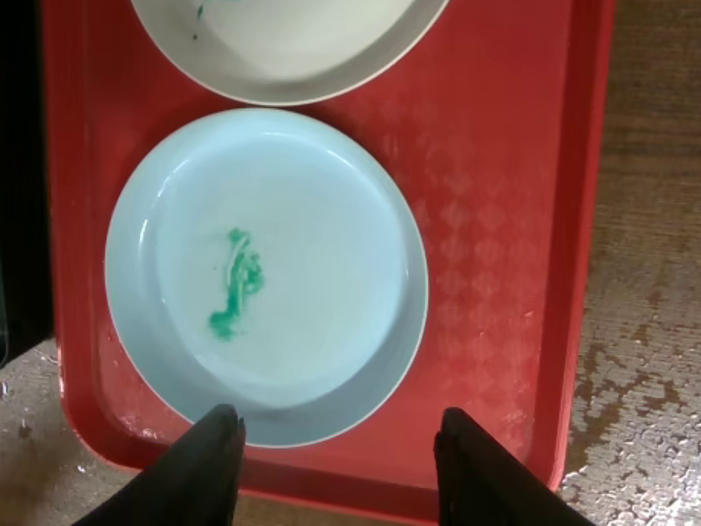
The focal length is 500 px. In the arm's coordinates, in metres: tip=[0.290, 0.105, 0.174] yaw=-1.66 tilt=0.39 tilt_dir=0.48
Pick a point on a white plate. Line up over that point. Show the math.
White plate: at (267, 273)
Spot straight below the gripper: (408, 283)
Offset right in the picture ~ -0.081 m
Offset up in the picture ~ 0.002 m
Picture right, in the arm's axes = (cos(yaw), sin(yaw)) = (cos(-1.66), sin(-1.66)) = (-0.089, -0.996)
Picture up, in the arm's axes = (-sin(yaw), cos(yaw)) = (0.996, -0.089)
Move = offset right * picture right + offset up * picture up = -0.081 * (-0.089, -0.996) + 0.002 * (0.996, -0.089) = (0.009, 0.080) m
Goal = tip + move = (0.290, 0.105) + (0.009, 0.080) = (0.299, 0.185) m
Distance to move = sqrt(0.009**2 + 0.080**2) = 0.081 m
Lined up before moving (within 0.02 m)? 0.081 >= 0.02, so no
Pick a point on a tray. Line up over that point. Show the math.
Tray: at (477, 119)
Spot straight below the gripper: (408, 283)
Offset right in the picture ~ 0.033 m
Offset up in the picture ~ 0.085 m
Picture right, in the arm's axes = (cos(yaw), sin(yaw)) = (cos(-1.66), sin(-1.66)) = (-0.089, -0.996)
Picture up, in the arm's axes = (-sin(yaw), cos(yaw)) = (0.996, -0.089)
Move = offset right * picture right + offset up * picture up = 0.033 * (-0.089, -0.996) + 0.085 * (0.996, -0.089) = (0.082, -0.040) m
Goal = tip + move = (0.290, 0.105) + (0.082, -0.040) = (0.372, 0.065) m
Distance to move = sqrt(0.082**2 + (-0.040)**2) = 0.091 m
Lined up before moving (within 0.02 m)? 0.091 >= 0.02, so no
